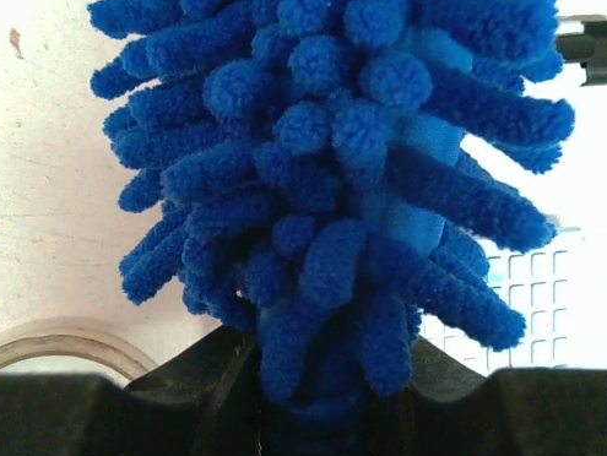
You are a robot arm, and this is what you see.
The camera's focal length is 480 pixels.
Estimate the distance between the camera and point (140,117). [centimetres] No need to be exact. Tell me briefly.
Answer: 9 cm from the camera.
how far away is point (551,278) from the camera in this shot
[centimetres] No need to be exact. Tell me briefly.
Answer: Maybe 21 cm.
Point (278,159) vs point (602,348): is the first one farther from the camera?
Answer: no
Can you tell if point (179,308) is more than 9 cm away from the camera?
Answer: yes
Given point (172,248) and point (196,413), return the one closer to the camera. Tell me briefly.
Answer: That's point (196,413).
need distance point (196,413) to point (172,248)
[centimetres] No need to be exact. Tell me briefly.
Answer: Somewhere around 5 cm.
